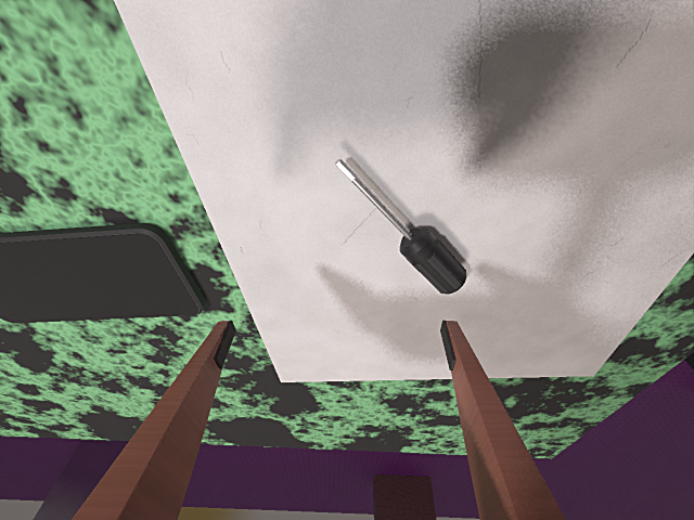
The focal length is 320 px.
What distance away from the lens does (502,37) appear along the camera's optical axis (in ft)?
0.359

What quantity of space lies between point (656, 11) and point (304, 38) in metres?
0.117

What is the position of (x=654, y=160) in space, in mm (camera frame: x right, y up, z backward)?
(133, 43, -136)

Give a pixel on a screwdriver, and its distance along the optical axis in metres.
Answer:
(418, 245), 0.149 metres

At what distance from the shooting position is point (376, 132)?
0.131 m

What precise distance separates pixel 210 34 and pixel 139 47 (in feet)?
0.090

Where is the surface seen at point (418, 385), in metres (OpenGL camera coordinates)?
(0.060, -0.106, -0.267)

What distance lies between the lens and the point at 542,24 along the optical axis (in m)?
0.107

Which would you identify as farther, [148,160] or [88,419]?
[88,419]

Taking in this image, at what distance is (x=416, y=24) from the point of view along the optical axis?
4.24 inches

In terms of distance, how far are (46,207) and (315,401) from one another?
0.239m

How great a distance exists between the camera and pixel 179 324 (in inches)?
8.70

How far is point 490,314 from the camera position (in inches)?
8.07

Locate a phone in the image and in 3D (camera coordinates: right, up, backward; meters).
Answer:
(94, 275), at (-0.143, -0.009, -0.180)

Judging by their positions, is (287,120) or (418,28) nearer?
(418,28)

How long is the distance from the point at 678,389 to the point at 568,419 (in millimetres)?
2095

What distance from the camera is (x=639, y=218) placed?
15.5 centimetres

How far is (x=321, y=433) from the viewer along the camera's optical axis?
1.117ft

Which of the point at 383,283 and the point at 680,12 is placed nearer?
the point at 680,12
